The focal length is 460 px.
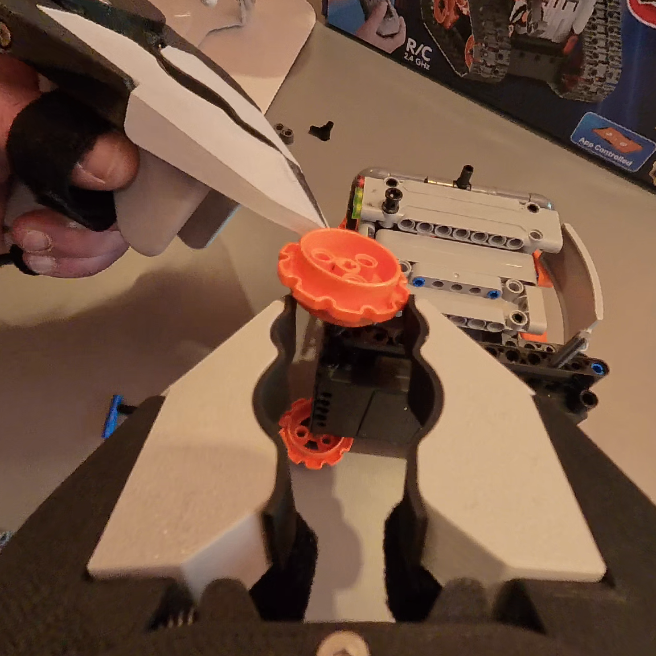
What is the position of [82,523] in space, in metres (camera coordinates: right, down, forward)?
(-0.036, 0.029, 0.068)

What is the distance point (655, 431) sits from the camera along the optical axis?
258 mm

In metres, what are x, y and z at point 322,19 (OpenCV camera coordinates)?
(-0.004, -0.258, 0.397)

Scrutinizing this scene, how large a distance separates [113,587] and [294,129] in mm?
339

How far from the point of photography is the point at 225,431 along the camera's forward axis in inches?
3.30

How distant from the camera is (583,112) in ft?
1.041

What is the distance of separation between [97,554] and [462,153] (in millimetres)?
347

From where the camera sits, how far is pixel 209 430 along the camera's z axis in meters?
0.084

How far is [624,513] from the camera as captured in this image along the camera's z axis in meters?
0.067

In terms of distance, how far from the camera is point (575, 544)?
0.063 metres

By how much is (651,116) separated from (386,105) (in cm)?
18.1

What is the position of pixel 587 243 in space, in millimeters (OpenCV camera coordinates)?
(180, -58, 312)

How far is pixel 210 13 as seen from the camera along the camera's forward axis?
383 millimetres

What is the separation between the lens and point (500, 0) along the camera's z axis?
0.299 metres

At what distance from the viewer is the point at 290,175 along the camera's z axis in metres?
0.145
